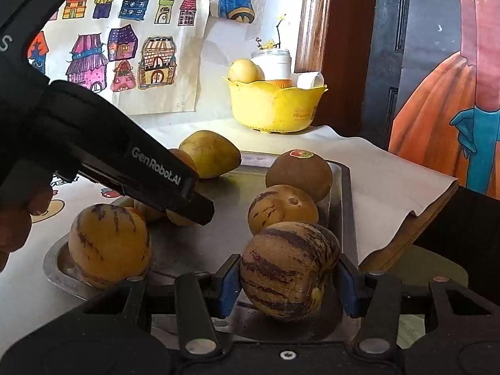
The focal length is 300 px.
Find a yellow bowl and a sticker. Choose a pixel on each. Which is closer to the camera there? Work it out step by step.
Yellow bowl: pixel (266, 107), depth ≈ 51.8 cm
Sticker: pixel (299, 153), depth ≈ 27.1 cm
Comparison: 27.1 < 51.8
Closer to the camera: sticker
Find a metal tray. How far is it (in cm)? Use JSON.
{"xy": [195, 248], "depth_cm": 20.6}
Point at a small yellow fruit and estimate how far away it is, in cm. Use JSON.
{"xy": [244, 71], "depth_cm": 49.6}
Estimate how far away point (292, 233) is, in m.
0.122
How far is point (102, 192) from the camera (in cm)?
26.8
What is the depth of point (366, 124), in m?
0.820
